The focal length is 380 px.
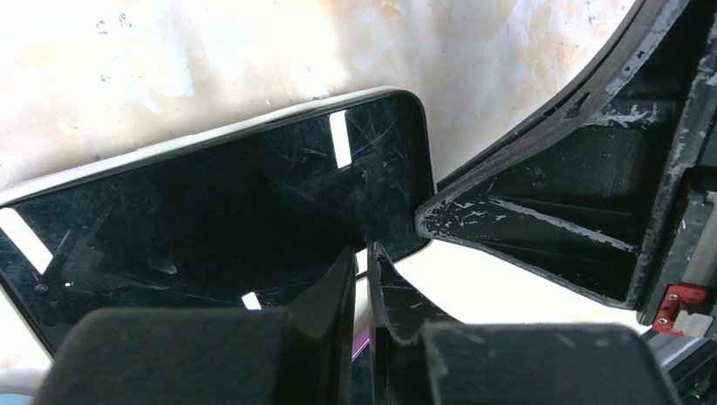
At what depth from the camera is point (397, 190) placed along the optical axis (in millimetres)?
155

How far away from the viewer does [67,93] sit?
0.387 ft

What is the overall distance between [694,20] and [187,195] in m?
0.140

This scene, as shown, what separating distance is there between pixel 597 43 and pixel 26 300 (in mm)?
269

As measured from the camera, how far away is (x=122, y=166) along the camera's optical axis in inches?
4.64

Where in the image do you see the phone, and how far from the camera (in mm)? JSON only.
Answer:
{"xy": [204, 204], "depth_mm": 127}

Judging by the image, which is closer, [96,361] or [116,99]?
[96,361]

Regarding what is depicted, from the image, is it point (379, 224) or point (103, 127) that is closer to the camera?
point (103, 127)

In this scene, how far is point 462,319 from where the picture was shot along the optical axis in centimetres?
7.8

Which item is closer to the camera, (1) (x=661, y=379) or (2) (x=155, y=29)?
(1) (x=661, y=379)

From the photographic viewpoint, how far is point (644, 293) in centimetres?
10.7

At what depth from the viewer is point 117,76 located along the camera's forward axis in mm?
122

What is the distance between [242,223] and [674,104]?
0.128 metres

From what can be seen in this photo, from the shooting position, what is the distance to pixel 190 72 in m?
0.129

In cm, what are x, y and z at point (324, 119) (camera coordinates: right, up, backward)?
(-1.2, 3.0, -13.5)

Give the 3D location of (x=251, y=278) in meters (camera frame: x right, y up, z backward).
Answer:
(-0.040, -0.028, -0.141)

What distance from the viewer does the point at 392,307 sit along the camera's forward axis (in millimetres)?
89
